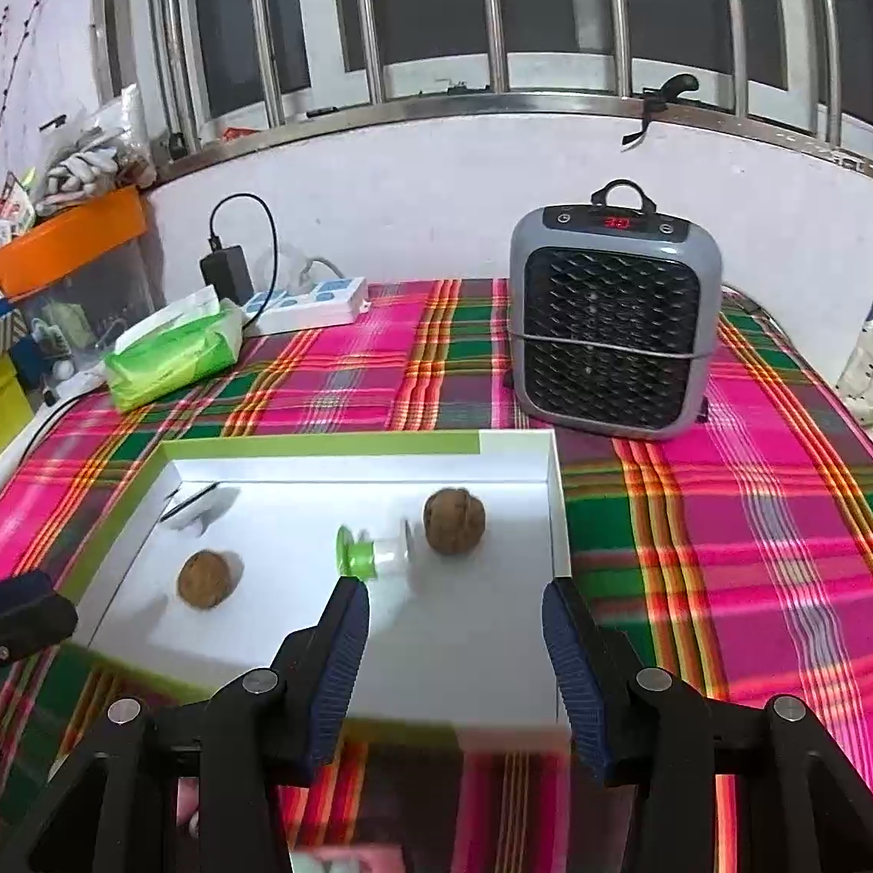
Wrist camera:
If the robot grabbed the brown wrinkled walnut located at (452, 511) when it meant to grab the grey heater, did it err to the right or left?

left

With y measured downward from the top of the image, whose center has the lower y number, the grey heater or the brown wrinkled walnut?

the grey heater

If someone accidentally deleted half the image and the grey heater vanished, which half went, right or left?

right

